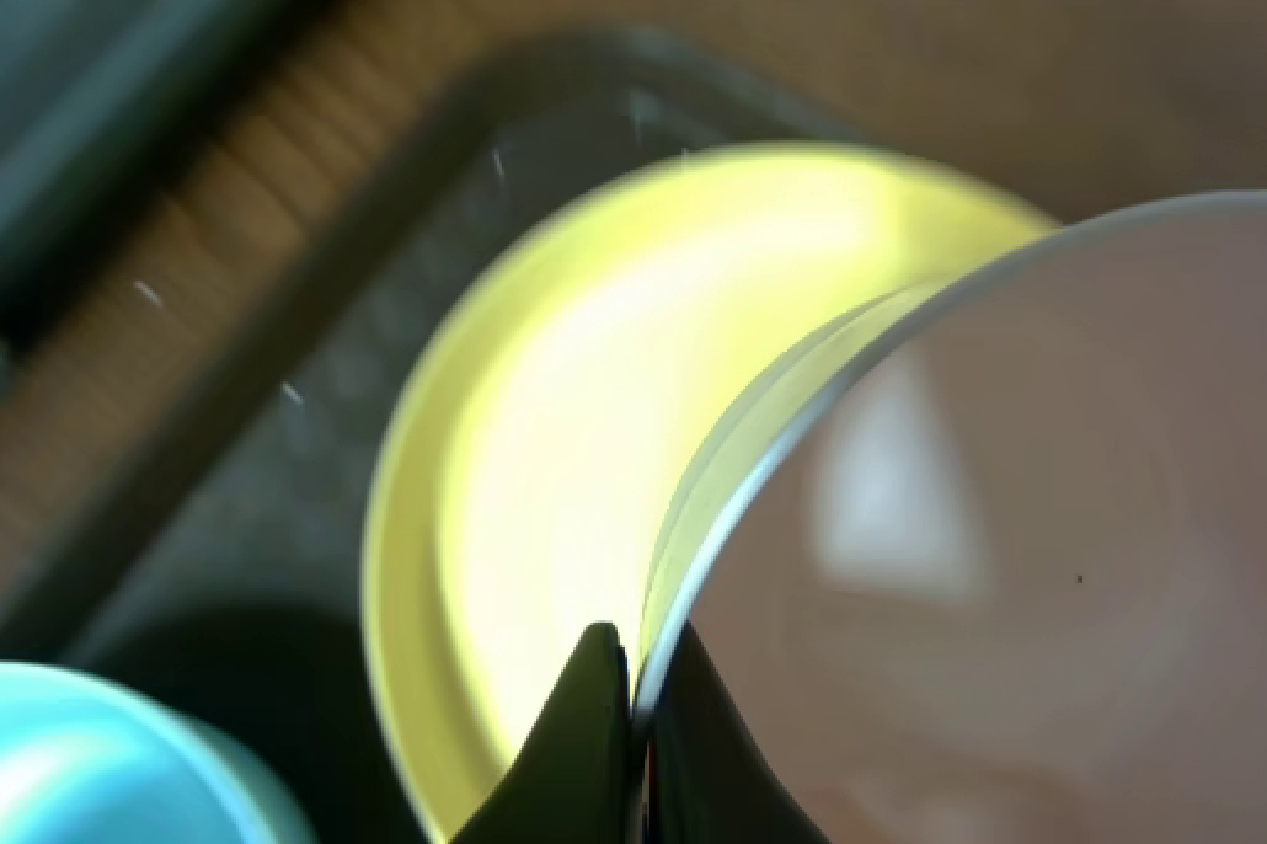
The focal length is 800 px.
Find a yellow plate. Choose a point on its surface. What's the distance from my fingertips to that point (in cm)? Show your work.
Where the fingertips would meet: pixel (620, 691), depth ≈ 9.5 cm
Yellow plate: pixel (643, 303), depth ≈ 19.3 cm
Forward = object depth - fingertip depth = 19.3 - 9.5 = 9.8 cm
Right of the fingertips ≈ 0.5 cm
Down from the fingertips ≈ -5.8 cm
Total distance = sqrt(forward^2 + right^2 + down^2) = sqrt(9.8^2 + 0.5^2 + (-5.8)^2) = 11.4 cm
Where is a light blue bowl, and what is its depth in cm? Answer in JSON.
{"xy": [3, 754], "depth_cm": 15.4}
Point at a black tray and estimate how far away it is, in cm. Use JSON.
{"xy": [190, 594], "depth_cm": 18.0}
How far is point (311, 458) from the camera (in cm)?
19.0
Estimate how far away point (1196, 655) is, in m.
0.116
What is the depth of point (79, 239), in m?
0.203
